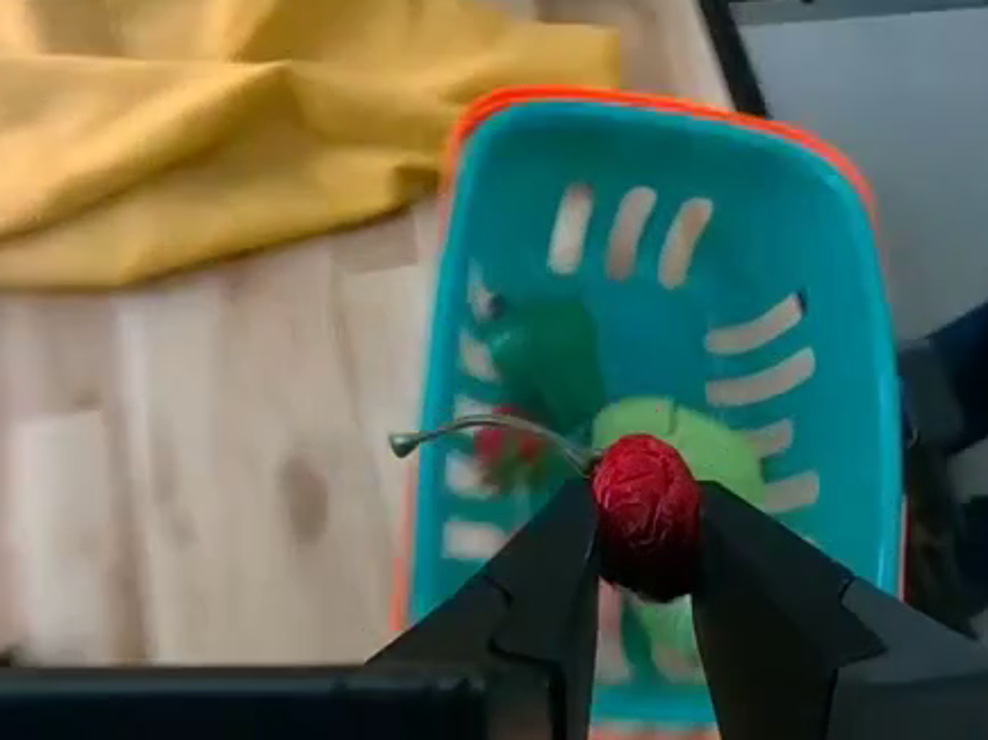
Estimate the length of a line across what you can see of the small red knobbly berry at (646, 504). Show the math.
Physical span ~ 2.2 cm
Edges: (646, 436), (646, 597)
Span in the image = 597 - 436 = 161 px
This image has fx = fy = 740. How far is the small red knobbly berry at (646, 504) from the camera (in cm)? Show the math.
Distance from the camera = focal length * physical span / span in the image = 740 * 2.2 / 161 = 10.1 cm
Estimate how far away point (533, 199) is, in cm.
31.8
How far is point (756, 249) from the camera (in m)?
0.34
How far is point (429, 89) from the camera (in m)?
0.35
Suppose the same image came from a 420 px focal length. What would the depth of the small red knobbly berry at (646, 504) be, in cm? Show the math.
Distance from the camera = focal length * physical span / span in the image = 420 * 2.2 / 161 = 5.7 cm
